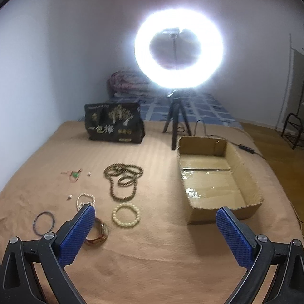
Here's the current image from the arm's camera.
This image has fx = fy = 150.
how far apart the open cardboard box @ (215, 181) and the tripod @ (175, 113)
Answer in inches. 10.2in
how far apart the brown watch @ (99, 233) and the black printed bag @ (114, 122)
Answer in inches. 15.2in
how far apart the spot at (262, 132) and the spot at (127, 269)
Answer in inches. 78.4in
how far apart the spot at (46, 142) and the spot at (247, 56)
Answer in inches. 81.1in
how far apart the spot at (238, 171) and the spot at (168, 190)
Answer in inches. 8.0in
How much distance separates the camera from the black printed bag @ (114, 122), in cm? 52.3cm
